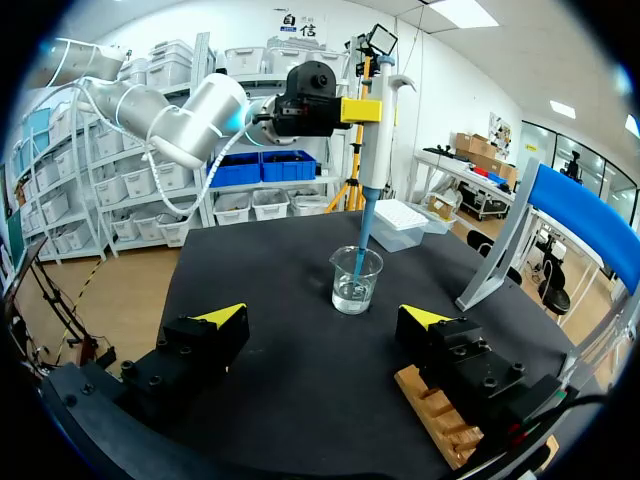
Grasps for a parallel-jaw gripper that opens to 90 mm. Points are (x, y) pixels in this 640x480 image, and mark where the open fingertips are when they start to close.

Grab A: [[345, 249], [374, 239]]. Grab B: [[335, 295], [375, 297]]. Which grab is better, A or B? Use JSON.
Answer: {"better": "A", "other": "slips"}

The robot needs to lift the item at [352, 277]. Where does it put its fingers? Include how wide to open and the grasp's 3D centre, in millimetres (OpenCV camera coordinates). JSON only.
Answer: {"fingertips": [[350, 241], [374, 246]], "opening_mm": 32, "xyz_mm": [48, 13, 262]}

